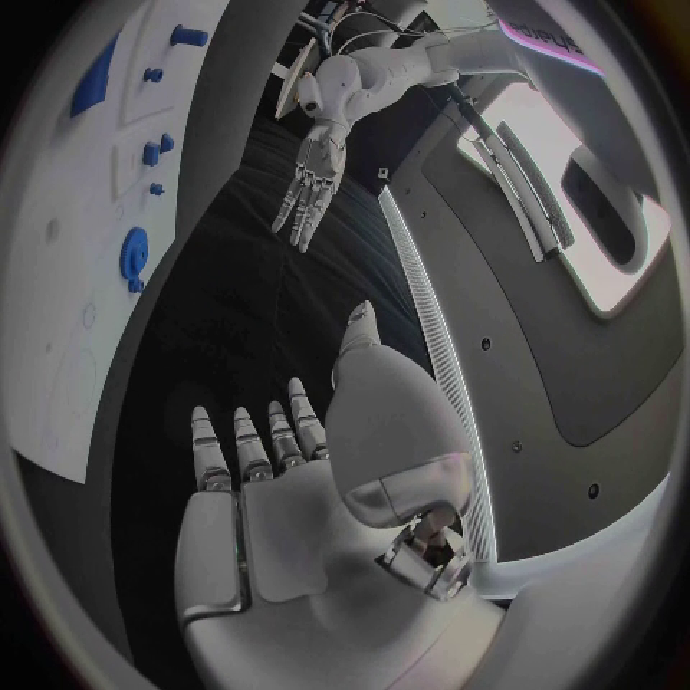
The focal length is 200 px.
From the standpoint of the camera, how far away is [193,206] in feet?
1.13

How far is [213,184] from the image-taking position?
0.42 meters

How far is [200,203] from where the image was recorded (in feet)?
1.25

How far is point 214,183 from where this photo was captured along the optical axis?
1.388 ft
